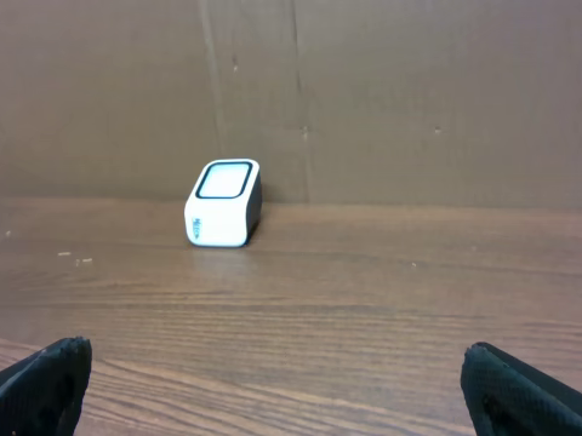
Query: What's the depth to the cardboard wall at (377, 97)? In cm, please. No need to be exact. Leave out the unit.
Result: 56
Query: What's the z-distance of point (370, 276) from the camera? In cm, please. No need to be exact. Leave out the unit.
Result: 45
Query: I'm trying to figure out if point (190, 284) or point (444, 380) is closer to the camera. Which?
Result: point (444, 380)
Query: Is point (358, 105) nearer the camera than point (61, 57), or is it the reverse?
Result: point (358, 105)
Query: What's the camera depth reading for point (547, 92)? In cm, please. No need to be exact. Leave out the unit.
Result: 50
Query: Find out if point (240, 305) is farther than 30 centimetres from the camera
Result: yes
